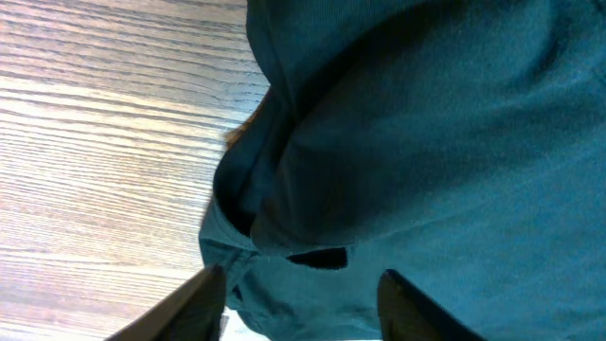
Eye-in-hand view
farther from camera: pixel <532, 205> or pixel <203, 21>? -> pixel <532, 205>
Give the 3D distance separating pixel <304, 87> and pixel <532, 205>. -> about 13.8 centimetres
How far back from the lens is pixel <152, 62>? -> about 13.7 centimetres
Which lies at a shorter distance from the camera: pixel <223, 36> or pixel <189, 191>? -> pixel <223, 36>
